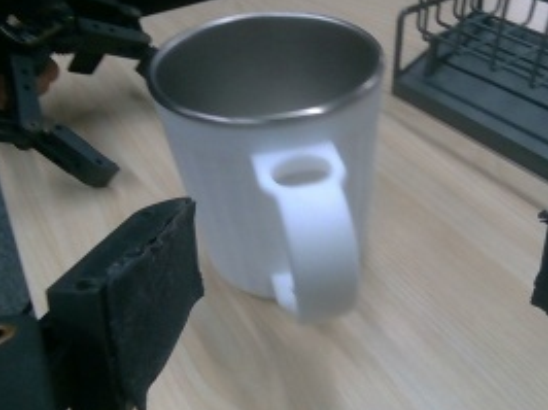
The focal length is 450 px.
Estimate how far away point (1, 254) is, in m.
1.070
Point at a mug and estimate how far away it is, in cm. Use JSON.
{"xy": [266, 149], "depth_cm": 13.8}
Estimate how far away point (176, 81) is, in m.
0.175
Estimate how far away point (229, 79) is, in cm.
20.1
